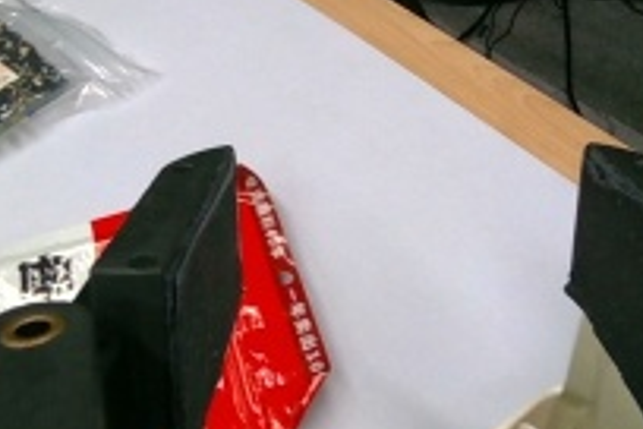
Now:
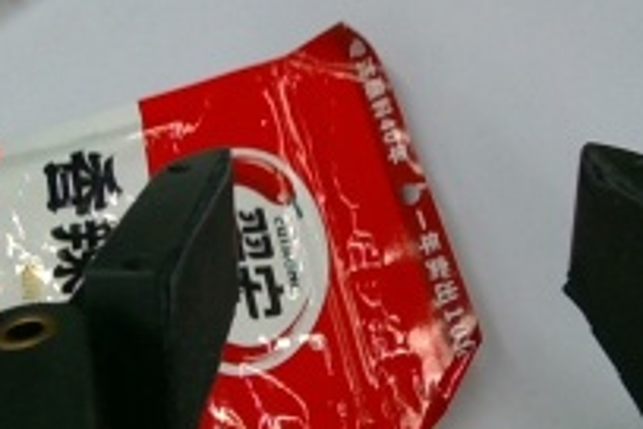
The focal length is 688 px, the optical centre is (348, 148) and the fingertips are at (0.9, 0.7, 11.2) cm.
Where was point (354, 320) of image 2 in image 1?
[243, 367]
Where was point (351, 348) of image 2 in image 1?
[240, 386]
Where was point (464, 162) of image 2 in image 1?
[327, 260]
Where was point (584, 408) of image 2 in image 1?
[407, 420]
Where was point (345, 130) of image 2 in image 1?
[241, 237]
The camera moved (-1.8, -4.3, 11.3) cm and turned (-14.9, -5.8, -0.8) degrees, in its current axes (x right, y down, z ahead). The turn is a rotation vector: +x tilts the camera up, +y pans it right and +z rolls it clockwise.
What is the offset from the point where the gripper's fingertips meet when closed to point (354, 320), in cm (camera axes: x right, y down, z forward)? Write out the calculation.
In image 1: (243, 367)
Lens distortion: small
With the camera's turn undone = (243, 367) rotated by (14.9, 5.8, 0.8) degrees = (315, 179)
Shift in y = 179 - 320 = -141 px
Pixels from centre = 179 - 148 = 31 px
Depth = (focal length * move down - pixels from centre * move ahead) / shift = (688 * (-4.3) - 31 * 11.3) / (-141) = (-2958.4 - 350.3) / (-141) = -3308.7 / (-141) = 23.5 cm
Right of the camera = (x - centre x) * depth / focal length = (354 - 348) * 23.5 / 688 = 0.2 cm
Down from the camera = (y - centre y) * depth / focal length = (320 - 148) * 23.5 / 688 = 5.9 cm
From the fingertips = (right, down, depth) - fingertips = (0.2, 5.9, 23.5) - (0.9, 0.7, 11.2) = (-0.7, 5.2, 12.3) cm
Between the fingers? no
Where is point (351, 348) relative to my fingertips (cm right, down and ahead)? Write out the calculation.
In image 1: (240, 386)
Lens distortion: small
With the camera's turn undone = (240, 386) rotated by (14.9, 5.8, 0.8) degrees = (313, 196)
Shift in y = 196 - 348 = -152 px
Pixels from centre = 196 - 148 = 48 px
Depth = (focal length * move down - pixels from centre * move ahead) / shift = (688 * (-4.3) - 48 * 11.3) / (-152) = (-2958.4 - 542.4) / (-152) = -3500.8 / (-152) = 23.0 cm
Right of the camera = (x - centre x) * depth / focal length = (351 - 348) * 23.0 / 688 = 0.1 cm
Down from the camera = (y - centre y) * depth / focal length = (348 - 148) * 23.0 / 688 = 6.7 cm
From the fingertips = (right, down, depth) - fingertips = (0.1, 6.7, 23.0) - (0.9, 0.7, 11.2) = (-0.8, 6.0, 11.8) cm
Between the fingers? no
